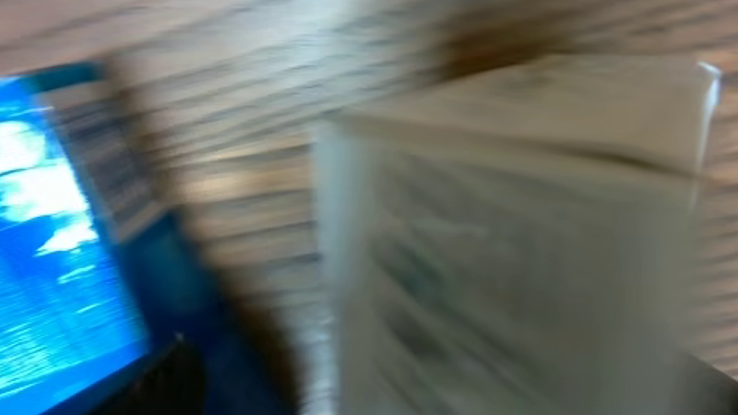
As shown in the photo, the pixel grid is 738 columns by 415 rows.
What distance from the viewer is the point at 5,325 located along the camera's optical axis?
0.354ft

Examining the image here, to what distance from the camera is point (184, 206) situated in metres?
0.129

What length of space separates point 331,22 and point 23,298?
0.083 m

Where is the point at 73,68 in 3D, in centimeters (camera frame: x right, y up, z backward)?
(-6.2, 2.9, -10.9)

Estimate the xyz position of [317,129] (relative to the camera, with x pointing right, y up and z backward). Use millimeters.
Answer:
(-12, 18, -118)

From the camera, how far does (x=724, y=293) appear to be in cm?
12.4

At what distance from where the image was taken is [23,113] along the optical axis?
3.73 inches

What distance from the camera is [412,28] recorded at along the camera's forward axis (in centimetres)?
10.7

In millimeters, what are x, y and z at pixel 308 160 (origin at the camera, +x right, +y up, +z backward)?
(-14, 11, -121)

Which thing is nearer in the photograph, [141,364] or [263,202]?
[141,364]

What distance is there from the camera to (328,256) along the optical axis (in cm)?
13.0

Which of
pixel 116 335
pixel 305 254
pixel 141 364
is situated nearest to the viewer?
pixel 141 364

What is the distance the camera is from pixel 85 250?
0.335 feet

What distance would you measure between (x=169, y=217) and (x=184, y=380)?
0.151 ft

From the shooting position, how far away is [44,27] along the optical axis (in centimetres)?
11.5

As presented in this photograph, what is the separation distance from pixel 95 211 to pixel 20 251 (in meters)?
0.015

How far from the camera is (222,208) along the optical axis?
128mm

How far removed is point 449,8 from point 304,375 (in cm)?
10.6

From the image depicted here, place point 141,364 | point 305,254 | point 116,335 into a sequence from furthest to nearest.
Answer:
point 305,254 → point 116,335 → point 141,364

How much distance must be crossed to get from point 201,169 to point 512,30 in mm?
80

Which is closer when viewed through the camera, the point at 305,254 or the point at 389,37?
the point at 389,37

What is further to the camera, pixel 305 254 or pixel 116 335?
pixel 305 254
